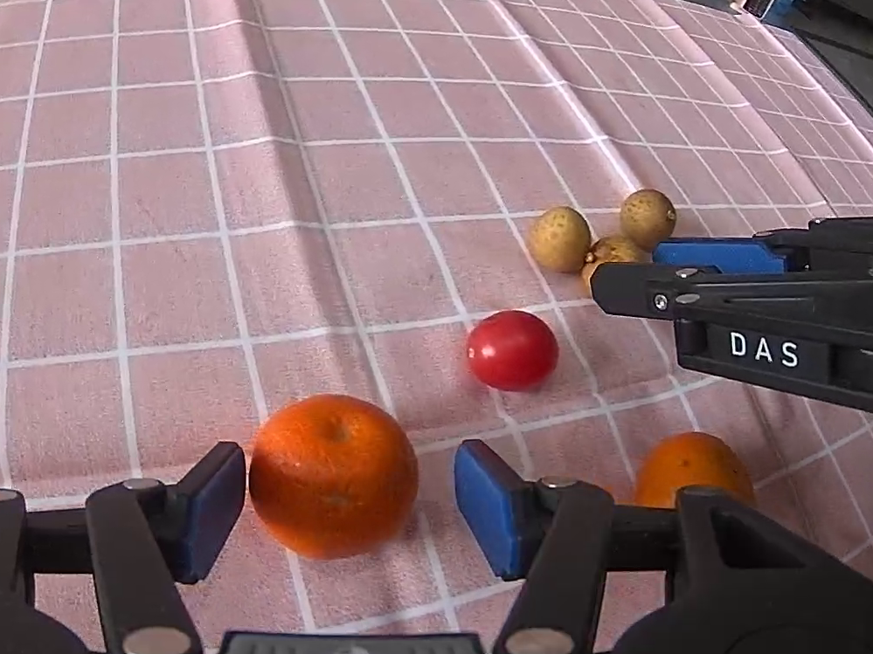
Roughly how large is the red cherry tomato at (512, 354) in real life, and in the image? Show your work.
True size ≈ 2.6 cm
Endpoints: (512, 311), (512, 390)
Size in pixels = 390 - 311 = 79 px
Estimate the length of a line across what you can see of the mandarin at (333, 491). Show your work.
True size ≈ 4.1 cm
Endpoints: (333, 395), (333, 558)
Size in pixels = 558 - 395 = 163 px
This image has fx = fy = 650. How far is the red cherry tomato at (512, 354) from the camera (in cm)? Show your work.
Distance from the camera = focal length · true size / size in pixels = 650 · 2.6 / 79 = 21.4 cm
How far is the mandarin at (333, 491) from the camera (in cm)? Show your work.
Distance from the camera = focal length · true size / size in pixels = 650 · 4.1 / 163 = 16.3 cm
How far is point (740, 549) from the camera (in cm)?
7.8
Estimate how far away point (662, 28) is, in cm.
44.3
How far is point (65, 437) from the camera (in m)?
0.18
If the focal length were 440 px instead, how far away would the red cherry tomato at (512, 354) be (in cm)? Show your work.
Distance from the camera = focal length · true size / size in pixels = 440 · 2.6 / 79 = 14.5 cm
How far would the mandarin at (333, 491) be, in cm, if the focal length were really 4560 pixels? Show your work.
Distance from the camera = focal length · true size / size in pixels = 4560 · 4.1 / 163 = 114.7 cm
